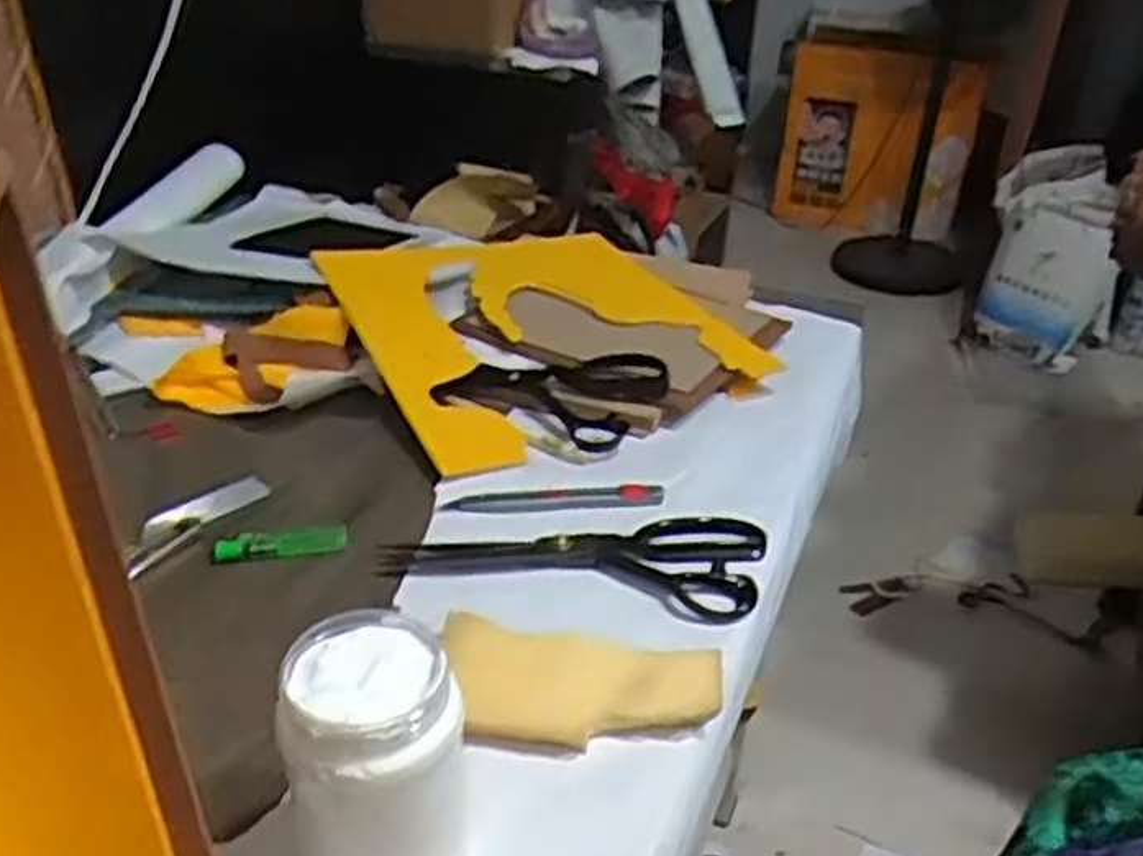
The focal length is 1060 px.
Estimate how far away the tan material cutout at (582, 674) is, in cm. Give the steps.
Edge pixels: (451, 667), (721, 707)
Physical size across the view: about 15.0 cm
Apparent size = sqrt((721 - 451)^2 + (707 - 667)^2) = 273 px
Depth = focal length * physical size / apparent size = 1060 * 15.0 / 273 = 58.2 cm
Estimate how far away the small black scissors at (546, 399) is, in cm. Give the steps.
Edge pixels: (434, 401), (669, 384)
Physical size across the view: about 18.5 cm
Apparent size = sqrt((669 - 434)^2 + (401 - 384)^2) = 236 px
Depth = focal length * physical size / apparent size = 1060 * 18.5 / 236 = 83.1 cm
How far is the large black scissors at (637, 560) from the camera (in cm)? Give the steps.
Edge pixels: (386, 545), (758, 600)
Physical size across the view: about 24.5 cm
Apparent size = sqrt((758 - 386)^2 + (600 - 545)^2) = 376 px
Depth = focal length * physical size / apparent size = 1060 * 24.5 / 376 = 69.1 cm
